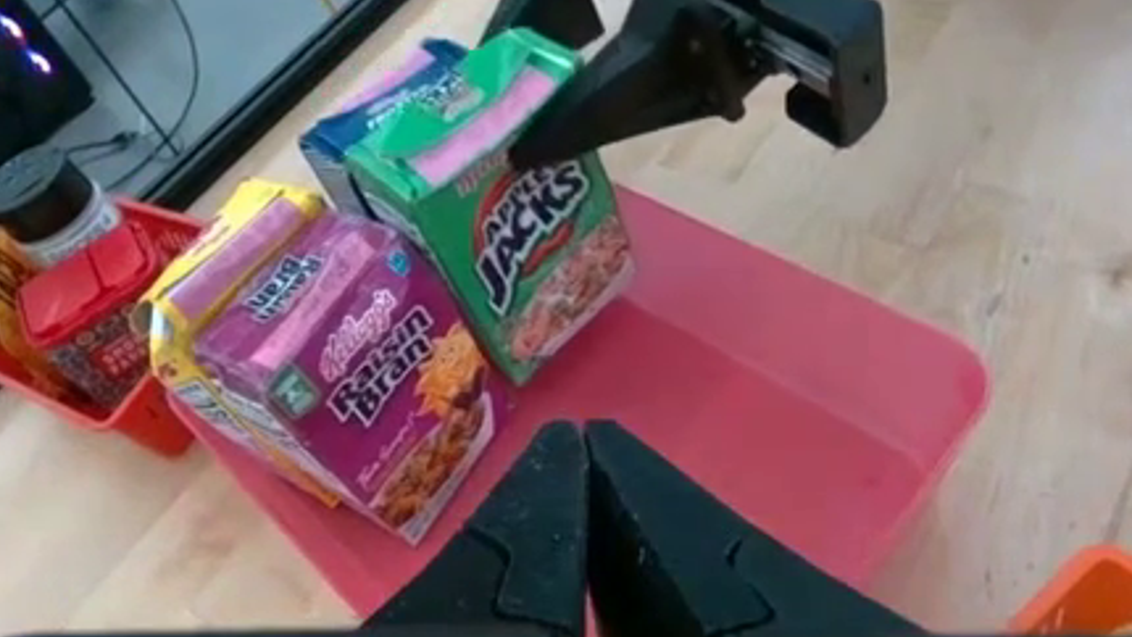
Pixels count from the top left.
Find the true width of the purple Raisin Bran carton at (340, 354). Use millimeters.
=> 75 millimeters
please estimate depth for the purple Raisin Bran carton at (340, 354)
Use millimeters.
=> 274 millimeters
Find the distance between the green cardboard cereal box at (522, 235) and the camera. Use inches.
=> 11.8 inches
